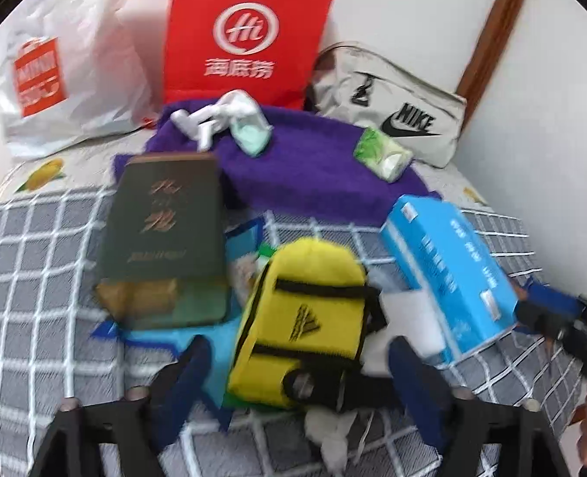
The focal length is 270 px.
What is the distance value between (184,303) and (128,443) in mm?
101

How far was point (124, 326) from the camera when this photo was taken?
144 millimetres

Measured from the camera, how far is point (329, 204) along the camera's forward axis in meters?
0.257

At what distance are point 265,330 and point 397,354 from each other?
87mm

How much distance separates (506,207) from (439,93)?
349 millimetres

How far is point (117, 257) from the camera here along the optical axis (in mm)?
119

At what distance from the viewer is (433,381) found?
2.75 inches

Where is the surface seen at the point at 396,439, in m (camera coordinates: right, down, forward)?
(0.071, 0.135, 0.134)

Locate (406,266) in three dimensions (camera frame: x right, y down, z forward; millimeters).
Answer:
(109, 25, 241)

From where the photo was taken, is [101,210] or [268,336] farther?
[101,210]

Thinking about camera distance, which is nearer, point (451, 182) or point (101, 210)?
point (101, 210)

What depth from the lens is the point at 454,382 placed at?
17.0 centimetres

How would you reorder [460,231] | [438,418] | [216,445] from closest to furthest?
1. [438,418]
2. [216,445]
3. [460,231]

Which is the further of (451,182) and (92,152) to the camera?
(451,182)

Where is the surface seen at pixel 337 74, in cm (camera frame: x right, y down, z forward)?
(7.2, -28.5, 39.3)

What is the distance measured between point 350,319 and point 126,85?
38.5 cm

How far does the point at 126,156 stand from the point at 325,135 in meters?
0.300

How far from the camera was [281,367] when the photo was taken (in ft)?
0.435

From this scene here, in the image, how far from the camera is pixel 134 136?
0.312m

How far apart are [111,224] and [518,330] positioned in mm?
408

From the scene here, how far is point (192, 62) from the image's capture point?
1.005 feet

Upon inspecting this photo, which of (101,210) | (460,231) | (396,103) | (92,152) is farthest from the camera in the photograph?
(396,103)

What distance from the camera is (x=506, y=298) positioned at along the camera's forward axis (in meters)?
0.175
